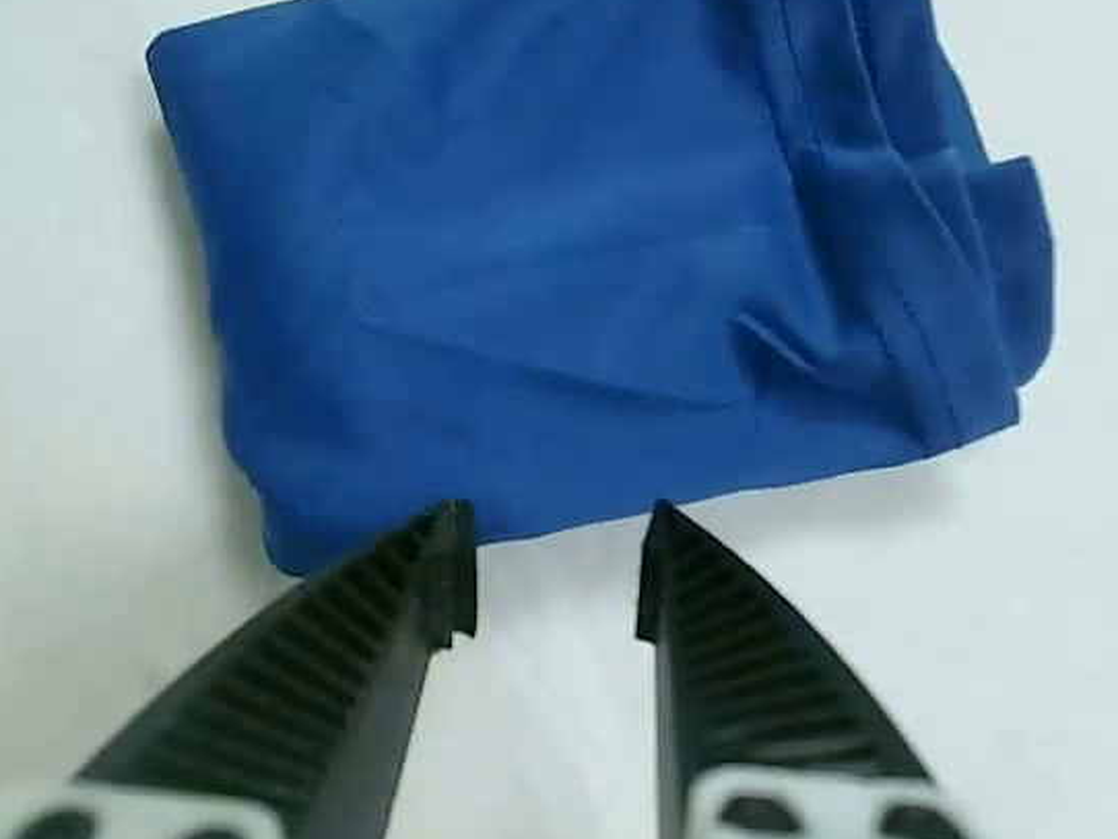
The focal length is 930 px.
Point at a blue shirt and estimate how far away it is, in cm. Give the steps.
Pixel: (568, 217)
Edges: (210, 292), (977, 131)
Size in the image = √((977 − 210)² + (292 − 131)²) = 784 px
True size ≈ 15.6 cm
Distance = focal length × true size / size in the image = 930 × 15.6 / 784 = 18.5 cm
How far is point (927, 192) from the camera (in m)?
0.174
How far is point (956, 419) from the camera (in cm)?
17.3
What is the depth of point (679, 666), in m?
0.099
